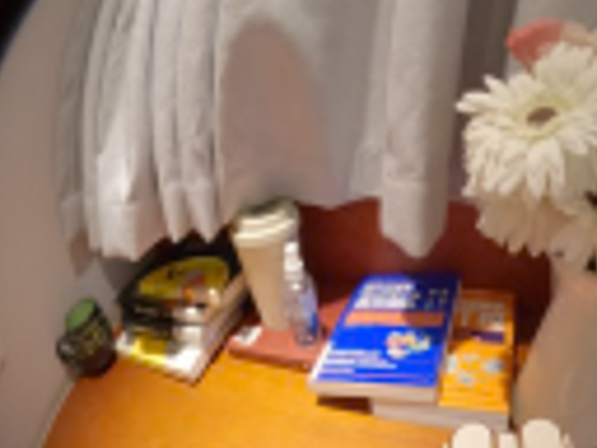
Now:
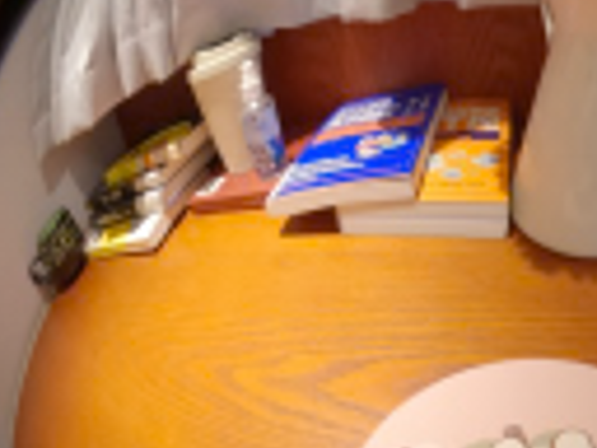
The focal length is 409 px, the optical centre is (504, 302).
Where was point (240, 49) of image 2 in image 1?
[282, 225]
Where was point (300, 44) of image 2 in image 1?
[334, 217]
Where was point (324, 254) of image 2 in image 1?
[357, 430]
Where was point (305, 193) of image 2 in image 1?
[344, 384]
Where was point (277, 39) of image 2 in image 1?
[314, 211]
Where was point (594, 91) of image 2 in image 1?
[584, 344]
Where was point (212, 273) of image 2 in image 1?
[256, 425]
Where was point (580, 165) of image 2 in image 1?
[568, 394]
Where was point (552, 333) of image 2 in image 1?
out of view
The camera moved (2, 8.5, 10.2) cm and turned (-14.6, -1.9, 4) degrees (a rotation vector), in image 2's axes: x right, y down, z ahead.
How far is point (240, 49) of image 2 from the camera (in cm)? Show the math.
Same point in image 1: (282, 225)
Lens distortion: too large to triangulate
Estimated depth ~ 28.4 cm
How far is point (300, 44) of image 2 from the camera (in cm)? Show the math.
Same point in image 1: (334, 217)
Lens distortion: too large to triangulate
Estimated depth ~ 37.7 cm
